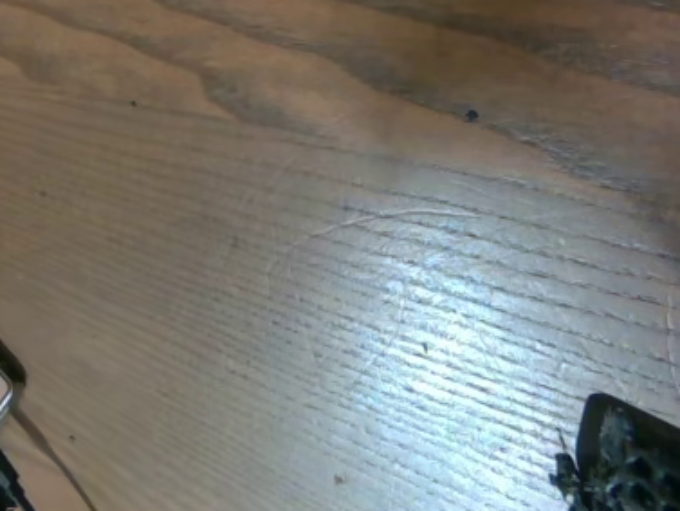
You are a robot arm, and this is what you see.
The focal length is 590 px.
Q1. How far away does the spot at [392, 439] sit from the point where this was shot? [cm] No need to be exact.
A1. 17 cm

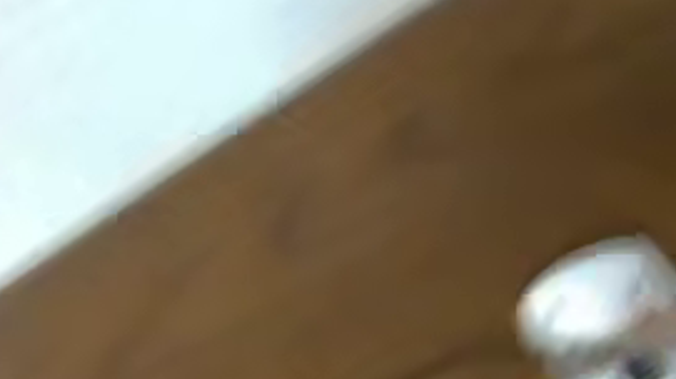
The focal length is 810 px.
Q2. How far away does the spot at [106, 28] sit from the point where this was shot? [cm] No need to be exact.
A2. 45 cm

